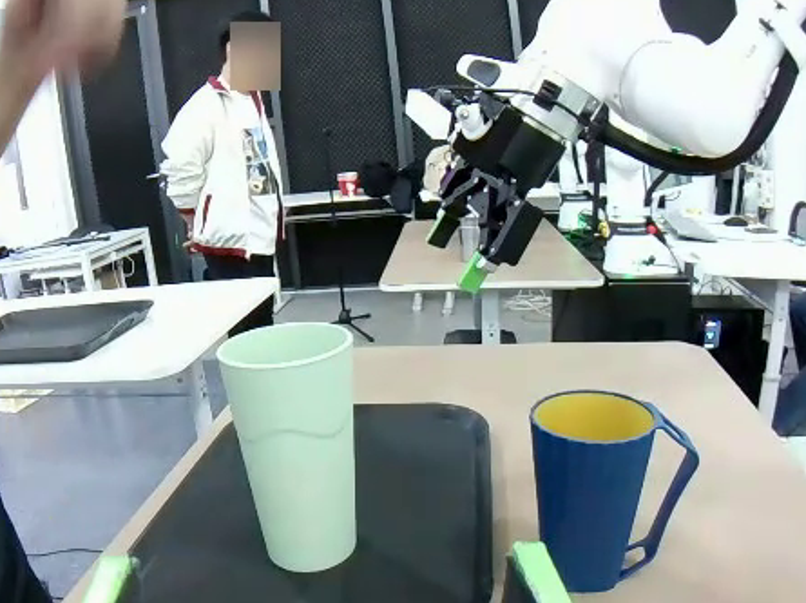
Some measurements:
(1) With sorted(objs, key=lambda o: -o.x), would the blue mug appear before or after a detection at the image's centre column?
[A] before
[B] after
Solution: [A]
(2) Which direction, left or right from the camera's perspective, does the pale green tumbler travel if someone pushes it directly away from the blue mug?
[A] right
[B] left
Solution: [B]
